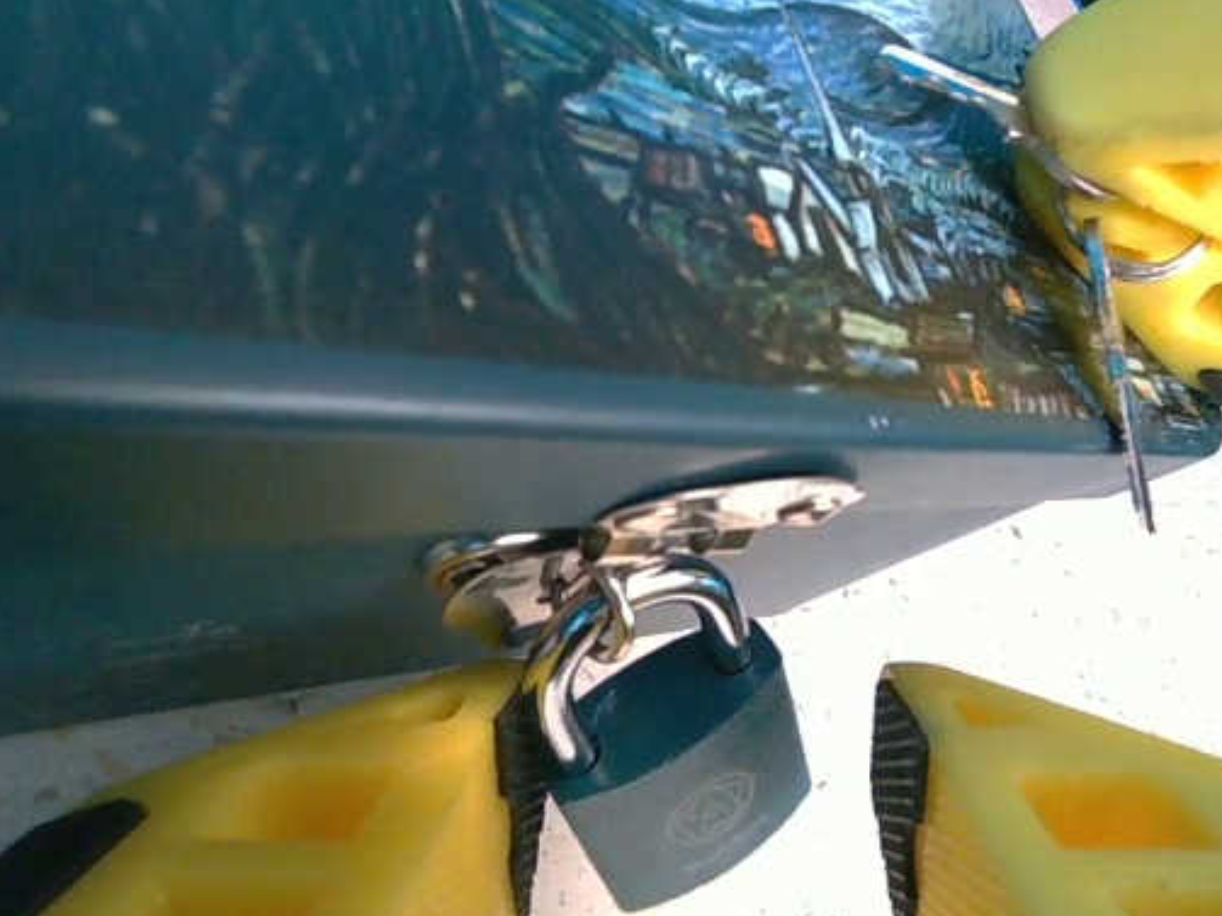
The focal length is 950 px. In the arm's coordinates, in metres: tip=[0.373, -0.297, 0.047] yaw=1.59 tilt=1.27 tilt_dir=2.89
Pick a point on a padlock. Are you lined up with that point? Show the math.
Padlock: pixel (683, 766)
Spot straight below the gripper: (707, 710)
Offset right in the picture ≈ -0.006 m
Offset up in the picture ≈ -0.008 m
Picture right, in the arm's axes = (cos(yaw), sin(yaw)) = (cos(1.59), sin(1.59)) = (-0.019, 1.000)
Picture up, in the arm's axes = (-sin(yaw), cos(yaw)) = (-1.000, -0.019)
Move = offset right × picture right + offset up × picture up = -0.006 × (-0.019, 1.000) + (-0.008) × (-1.000, -0.019) = (0.008, -0.006) m
Target = tip + move = (0.373, -0.297) + (0.008, -0.006) = (0.381, -0.303) m
Distance to move = √(0.008² + (-0.006)²) = 0.010 m
Lined up (within 0.02 m)? 0.010 < 0.02, so yes
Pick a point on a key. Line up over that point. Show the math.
Key: pixel (1113, 353)
Spot straight below the gripper: (707, 710)
Offset right in the picture ≈ 0.012 m
Offset up in the picture ≈ 0.025 m
Picture right, in the arm's axes = (cos(yaw), sin(yaw)) = (cos(1.59), sin(1.59)) = (-0.019, 1.000)
Picture up, in the arm's axes = (-sin(yaw), cos(yaw)) = (-1.000, -0.019)
Move = offset right × picture right + offset up × picture up = 0.012 × (-0.019, 1.000) + 0.025 × (-1.000, -0.019) = (-0.025, 0.012) m
Target = tip + move = (0.373, -0.297) + (-0.025, 0.012) = (0.348, -0.285) m
Distance to move = √((-0.025)² + 0.012²) = 0.028 m
Lined up to begin with (within 0.02 m)? 0.028 ≥ 0.02, so no
